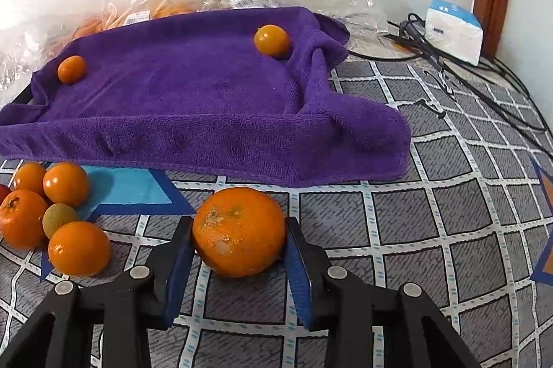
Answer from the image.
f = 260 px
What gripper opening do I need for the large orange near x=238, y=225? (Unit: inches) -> 1.5 inches
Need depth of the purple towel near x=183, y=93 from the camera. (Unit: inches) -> 8.4 inches
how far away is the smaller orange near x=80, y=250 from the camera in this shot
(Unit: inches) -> 4.2 inches
